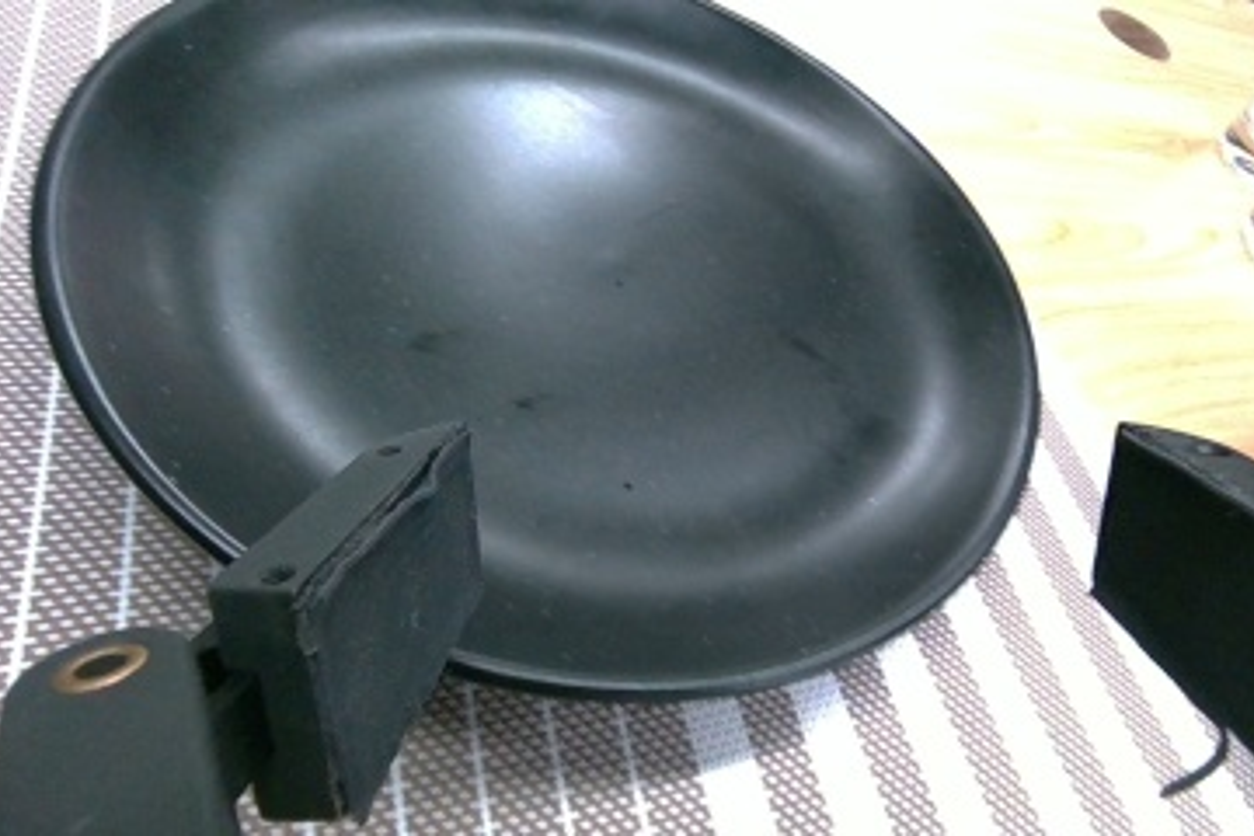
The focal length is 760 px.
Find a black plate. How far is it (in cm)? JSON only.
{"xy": [555, 221], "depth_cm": 19.3}
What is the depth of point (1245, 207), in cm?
35.5
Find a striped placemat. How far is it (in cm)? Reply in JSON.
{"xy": [1004, 726], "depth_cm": 16.3}
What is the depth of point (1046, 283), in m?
0.263
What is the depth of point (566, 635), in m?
0.122
